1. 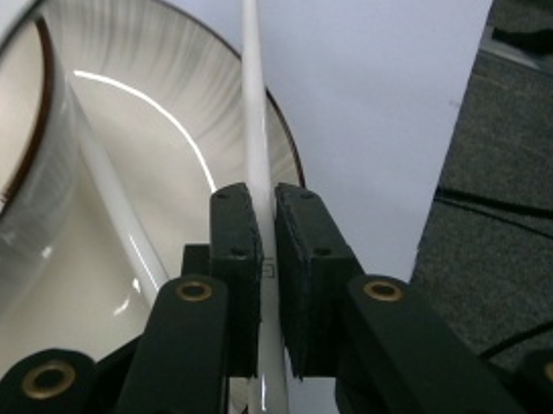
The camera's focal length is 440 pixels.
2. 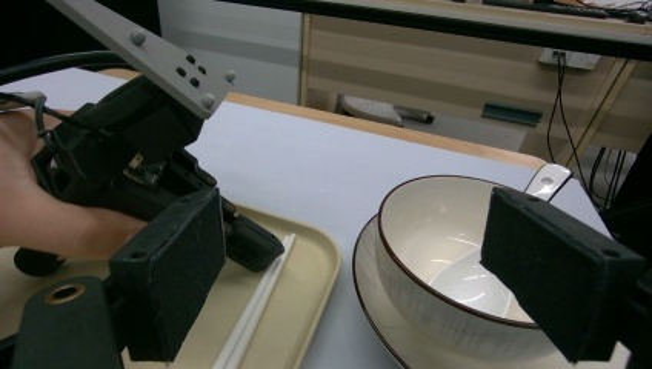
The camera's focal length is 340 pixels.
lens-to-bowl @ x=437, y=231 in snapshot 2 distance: 22 centimetres
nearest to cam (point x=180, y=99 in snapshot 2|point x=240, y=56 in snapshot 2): point x=180, y=99 in snapshot 2
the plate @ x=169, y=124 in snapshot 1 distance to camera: 15 centimetres
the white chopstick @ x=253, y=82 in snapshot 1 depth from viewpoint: 14 centimetres
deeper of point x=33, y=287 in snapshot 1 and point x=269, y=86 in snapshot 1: point x=269, y=86 in snapshot 1
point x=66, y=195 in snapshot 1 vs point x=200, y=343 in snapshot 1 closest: point x=200, y=343 in snapshot 1
